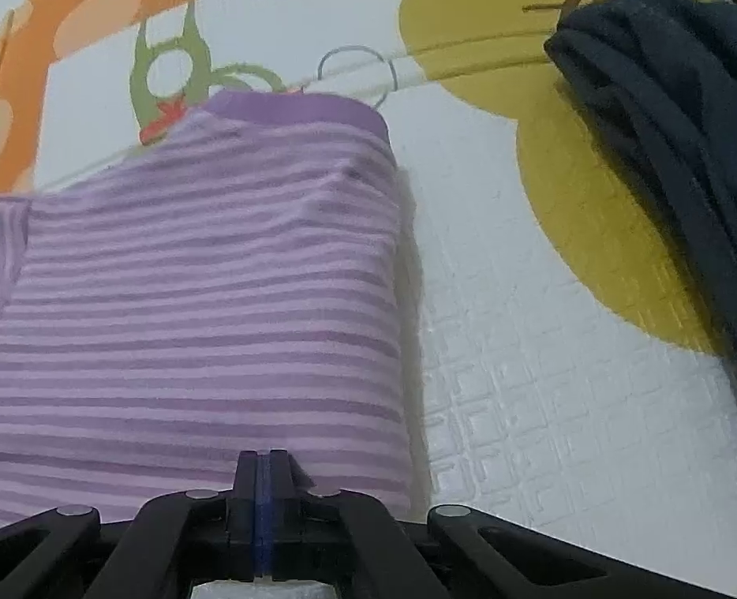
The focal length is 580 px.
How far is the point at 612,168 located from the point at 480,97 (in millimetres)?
75

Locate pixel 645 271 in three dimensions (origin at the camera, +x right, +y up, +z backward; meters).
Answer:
(0.120, 0.013, -0.234)

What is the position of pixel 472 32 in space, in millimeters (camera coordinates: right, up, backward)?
(63, 150, -306)

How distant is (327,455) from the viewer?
16.2cm

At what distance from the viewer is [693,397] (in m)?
0.208

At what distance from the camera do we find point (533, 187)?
256 millimetres

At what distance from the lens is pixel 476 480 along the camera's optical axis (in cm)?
20.5

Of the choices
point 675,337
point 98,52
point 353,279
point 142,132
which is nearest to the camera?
point 353,279

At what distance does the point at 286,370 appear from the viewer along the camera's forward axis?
17.3 centimetres

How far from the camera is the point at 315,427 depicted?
0.165m

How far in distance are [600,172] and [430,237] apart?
90mm

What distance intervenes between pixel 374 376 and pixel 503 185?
0.410 feet

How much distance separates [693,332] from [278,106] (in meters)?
0.193

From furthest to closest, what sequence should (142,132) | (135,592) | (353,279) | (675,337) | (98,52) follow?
(98,52) → (142,132) → (675,337) → (353,279) → (135,592)

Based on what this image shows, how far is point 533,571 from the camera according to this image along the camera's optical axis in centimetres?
7.4

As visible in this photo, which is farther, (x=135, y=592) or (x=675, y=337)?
(x=675, y=337)

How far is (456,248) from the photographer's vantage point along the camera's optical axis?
0.246 m

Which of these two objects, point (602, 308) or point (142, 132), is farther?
point (142, 132)

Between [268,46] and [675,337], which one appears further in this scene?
[268,46]

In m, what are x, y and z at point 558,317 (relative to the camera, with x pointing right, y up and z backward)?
(0.077, -0.007, -0.228)

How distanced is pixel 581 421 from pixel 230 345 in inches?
5.20

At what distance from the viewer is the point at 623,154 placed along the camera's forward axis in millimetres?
239

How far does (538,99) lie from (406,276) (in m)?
0.123
